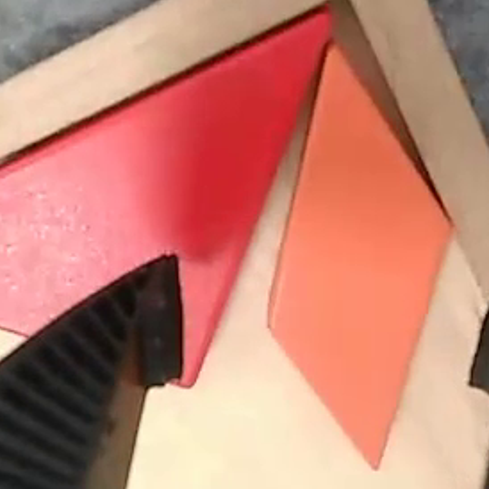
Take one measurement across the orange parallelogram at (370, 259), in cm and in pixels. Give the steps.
Real size ≈ 2.7 cm
Opposite edges: (282, 239), (437, 275)
Size in the image = sqrt((437 - 282)^2 + (275 - 239)^2) = 159 px
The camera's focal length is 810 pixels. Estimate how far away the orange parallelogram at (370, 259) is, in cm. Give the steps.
Depth = focal length * real size / size in the image = 810 * 2.7 / 159 = 13.8 cm
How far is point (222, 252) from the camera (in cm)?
13.6
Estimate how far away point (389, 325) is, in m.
0.140
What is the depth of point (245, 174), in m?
0.131
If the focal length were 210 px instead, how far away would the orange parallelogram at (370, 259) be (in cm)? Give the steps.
Depth = focal length * real size / size in the image = 210 * 2.7 / 159 = 3.6 cm
